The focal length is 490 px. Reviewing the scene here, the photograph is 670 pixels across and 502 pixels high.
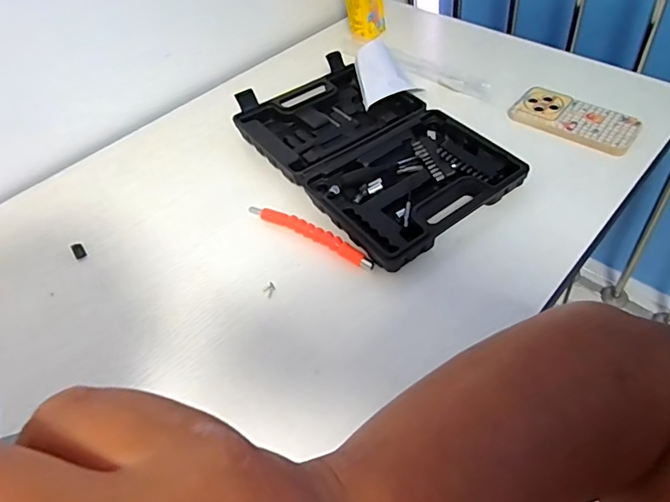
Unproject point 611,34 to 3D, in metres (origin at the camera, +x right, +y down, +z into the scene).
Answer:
(0.483, -0.379, 0.786)

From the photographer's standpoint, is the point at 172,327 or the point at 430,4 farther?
the point at 430,4

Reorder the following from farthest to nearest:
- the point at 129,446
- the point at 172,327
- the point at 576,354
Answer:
1. the point at 172,327
2. the point at 576,354
3. the point at 129,446

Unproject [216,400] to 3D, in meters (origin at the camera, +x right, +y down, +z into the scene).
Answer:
(-0.098, 0.126, 0.444)

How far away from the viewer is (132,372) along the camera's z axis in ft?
1.531

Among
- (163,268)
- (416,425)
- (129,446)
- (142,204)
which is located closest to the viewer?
(129,446)

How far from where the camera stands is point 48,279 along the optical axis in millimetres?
566

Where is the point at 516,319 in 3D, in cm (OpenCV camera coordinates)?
(17.4, 6.6, 45.7)

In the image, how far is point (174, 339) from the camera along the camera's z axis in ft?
1.602

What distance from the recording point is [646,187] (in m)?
0.924

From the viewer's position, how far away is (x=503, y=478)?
159 mm

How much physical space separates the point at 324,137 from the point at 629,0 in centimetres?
57.1

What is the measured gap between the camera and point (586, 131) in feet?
1.922

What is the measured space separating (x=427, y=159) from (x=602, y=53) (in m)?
0.504

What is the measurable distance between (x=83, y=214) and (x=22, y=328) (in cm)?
17.5

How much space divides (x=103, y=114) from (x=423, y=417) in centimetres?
71.3

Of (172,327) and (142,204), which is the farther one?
(142,204)

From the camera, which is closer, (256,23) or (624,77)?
(624,77)

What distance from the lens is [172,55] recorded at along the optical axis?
2.510 feet

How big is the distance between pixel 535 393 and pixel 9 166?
0.700 metres

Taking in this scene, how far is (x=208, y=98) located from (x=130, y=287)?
40.1cm

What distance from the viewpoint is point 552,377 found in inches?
7.74

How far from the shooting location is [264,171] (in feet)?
2.045
